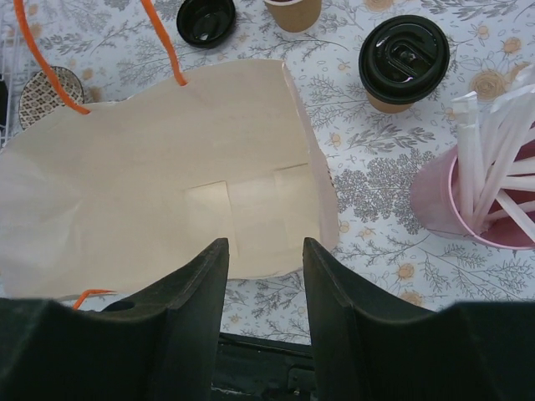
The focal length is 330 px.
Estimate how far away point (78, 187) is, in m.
0.28
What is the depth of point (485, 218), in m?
0.34
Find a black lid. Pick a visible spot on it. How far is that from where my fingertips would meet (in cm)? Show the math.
Where the fingertips would meet: pixel (264, 246), depth ≈ 14.9 cm
Black lid: pixel (404, 58), depth ≈ 32.6 cm
Forward = object depth − fingertip depth = 32.6 − 14.9 = 17.7 cm
Right of the fingertips ≈ 13.8 cm
Down from the fingertips ≈ -16.4 cm
Distance = √(forward² + right² + down²) = √(17.7² + 13.8² + (-16.4)²) = 27.8 cm
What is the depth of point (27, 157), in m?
0.23
